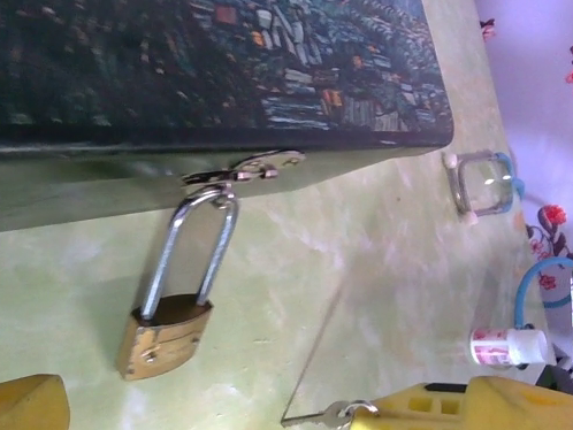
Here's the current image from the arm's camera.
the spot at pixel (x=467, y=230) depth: 0.439 m
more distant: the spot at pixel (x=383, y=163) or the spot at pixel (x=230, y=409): The spot at pixel (x=383, y=163)
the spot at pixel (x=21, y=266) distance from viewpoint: 0.136 m
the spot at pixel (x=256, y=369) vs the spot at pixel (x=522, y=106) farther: The spot at pixel (x=522, y=106)
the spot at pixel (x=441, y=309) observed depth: 0.357 m
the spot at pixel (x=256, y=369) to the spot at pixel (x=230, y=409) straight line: 0.022 m
